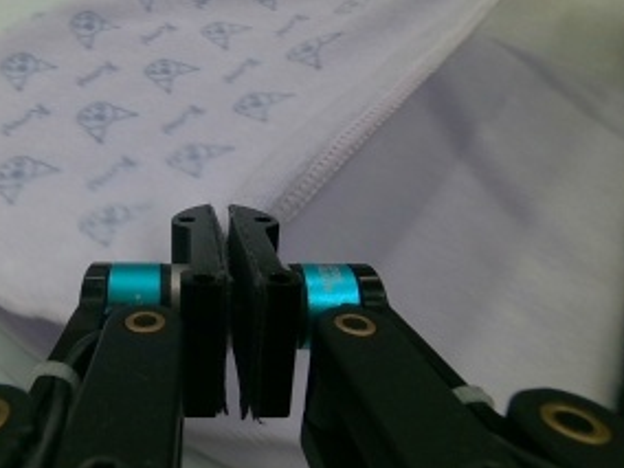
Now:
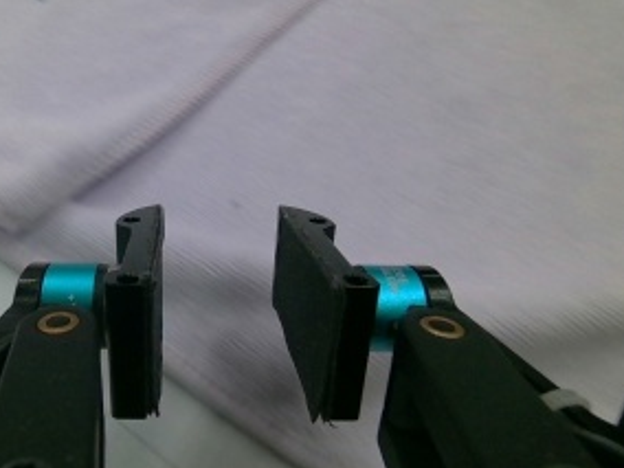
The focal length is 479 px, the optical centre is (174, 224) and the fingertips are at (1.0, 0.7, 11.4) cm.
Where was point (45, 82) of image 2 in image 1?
[97, 213]
